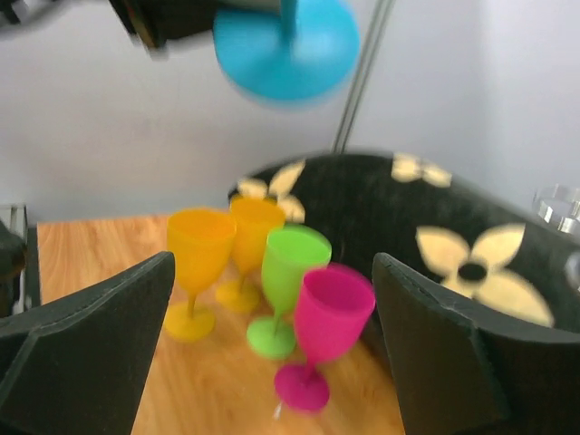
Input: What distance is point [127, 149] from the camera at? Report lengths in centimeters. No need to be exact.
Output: Roughly 71 centimeters
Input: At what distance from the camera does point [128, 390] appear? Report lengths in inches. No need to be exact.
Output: Roughly 4 inches
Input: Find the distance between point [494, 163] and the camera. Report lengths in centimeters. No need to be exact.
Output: Roughly 67 centimeters
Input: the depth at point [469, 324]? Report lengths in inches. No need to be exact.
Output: Roughly 3 inches
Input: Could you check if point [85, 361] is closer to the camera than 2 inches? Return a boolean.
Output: False
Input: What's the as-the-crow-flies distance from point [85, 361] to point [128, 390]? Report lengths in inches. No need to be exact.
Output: Roughly 1 inch
